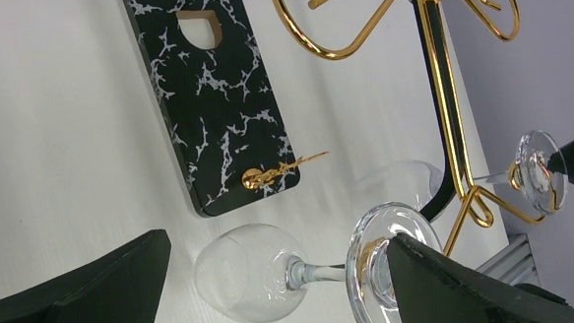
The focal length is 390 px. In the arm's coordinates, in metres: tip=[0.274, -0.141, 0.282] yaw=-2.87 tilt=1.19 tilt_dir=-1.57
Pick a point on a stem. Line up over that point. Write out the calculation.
Stem: pixel (300, 272)
Where the gripper would land: (127, 268)
Error right in the image ≈ 0.079 m
Error up in the image ≈ -0.006 m
Image right, in the arm's axes = (cos(yaw), sin(yaw)) = (cos(-2.87), sin(-2.87)) = (-0.963, -0.268)
Image up, in the arm's axes = (-sin(yaw), cos(yaw)) = (0.268, -0.963)
Move = error right × image right + error up × image up = 0.079 × (-0.963, -0.268) + (-0.006) × (0.268, -0.963) = (-0.078, -0.015) m
Target = tip + move = (0.274, -0.141) + (-0.078, -0.015) = (0.196, -0.156) m
Length of the move = √((-0.078)² + (-0.015)²) = 0.079 m
Already lined up (within 0.02 m)? 0.079 ≥ 0.02, so no
